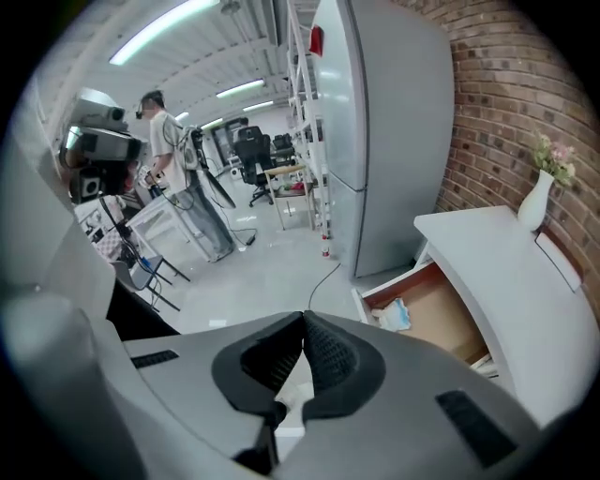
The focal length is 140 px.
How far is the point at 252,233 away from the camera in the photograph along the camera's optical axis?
1.936 m

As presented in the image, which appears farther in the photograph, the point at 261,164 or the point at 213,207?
the point at 261,164

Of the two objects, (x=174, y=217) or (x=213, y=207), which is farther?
(x=213, y=207)

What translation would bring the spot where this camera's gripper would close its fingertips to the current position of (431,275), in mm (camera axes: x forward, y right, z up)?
(285, 472, -78)

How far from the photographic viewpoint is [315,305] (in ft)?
3.438

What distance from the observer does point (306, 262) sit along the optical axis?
1.394m

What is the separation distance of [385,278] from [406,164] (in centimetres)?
91.4

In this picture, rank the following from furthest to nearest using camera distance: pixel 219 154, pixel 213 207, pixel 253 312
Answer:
pixel 219 154
pixel 213 207
pixel 253 312

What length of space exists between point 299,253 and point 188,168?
1.364 metres

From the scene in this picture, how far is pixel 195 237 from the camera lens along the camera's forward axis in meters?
1.426

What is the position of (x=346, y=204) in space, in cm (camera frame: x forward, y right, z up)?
(83.4, 28.0, 20.3)

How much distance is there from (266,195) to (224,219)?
92.3 cm

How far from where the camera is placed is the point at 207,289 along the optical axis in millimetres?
1300

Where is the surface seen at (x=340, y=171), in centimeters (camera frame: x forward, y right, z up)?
(78.5, 24.0, 39.9)

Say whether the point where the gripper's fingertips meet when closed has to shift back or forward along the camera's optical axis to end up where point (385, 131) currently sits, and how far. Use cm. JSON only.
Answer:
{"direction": "forward", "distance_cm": 35.6}

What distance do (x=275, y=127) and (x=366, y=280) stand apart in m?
6.672

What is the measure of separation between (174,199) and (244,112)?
19.334ft

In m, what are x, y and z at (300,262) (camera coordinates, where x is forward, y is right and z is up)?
(1.417, 0.001, -0.240)

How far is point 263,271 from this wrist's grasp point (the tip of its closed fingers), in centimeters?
136.5

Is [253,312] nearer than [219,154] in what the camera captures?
Yes

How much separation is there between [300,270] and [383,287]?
3.197ft

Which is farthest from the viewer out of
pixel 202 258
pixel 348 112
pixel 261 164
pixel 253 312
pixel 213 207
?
pixel 261 164

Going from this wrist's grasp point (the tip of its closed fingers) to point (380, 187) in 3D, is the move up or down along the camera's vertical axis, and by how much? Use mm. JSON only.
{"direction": "up", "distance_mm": 302}

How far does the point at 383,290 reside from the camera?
0.411 meters

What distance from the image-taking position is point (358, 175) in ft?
1.932

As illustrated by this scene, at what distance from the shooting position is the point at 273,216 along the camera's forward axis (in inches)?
87.68

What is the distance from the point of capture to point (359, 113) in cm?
41.9
